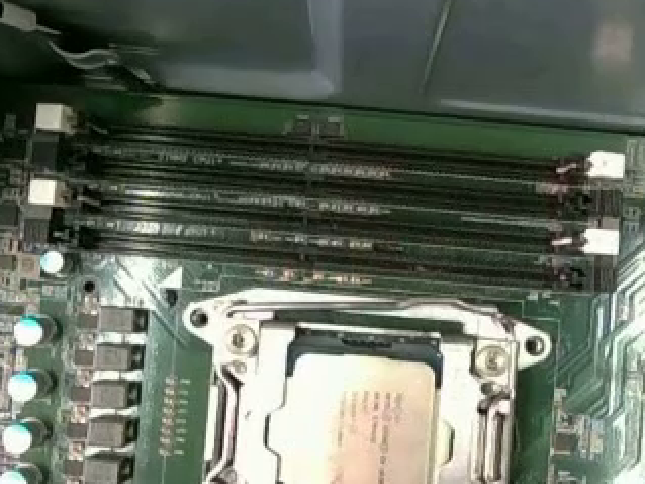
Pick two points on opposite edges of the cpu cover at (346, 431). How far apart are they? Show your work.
Real span ≈ 8.2 cm
Endpoints: (212, 422), (510, 443)
Apparent span = √((510 − 212)² + (443 − 422)²) = 299 px
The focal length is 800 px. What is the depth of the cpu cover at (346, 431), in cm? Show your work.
Depth = focal length × real span / apparent span = 800 × 8.2 / 299 = 21.9 cm
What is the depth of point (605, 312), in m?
0.227
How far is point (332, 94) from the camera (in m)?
0.222
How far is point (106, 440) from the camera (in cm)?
21.5
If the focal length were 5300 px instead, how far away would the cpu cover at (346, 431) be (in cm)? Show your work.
Depth = focal length × real span / apparent span = 5300 × 8.2 / 299 = 145.4 cm
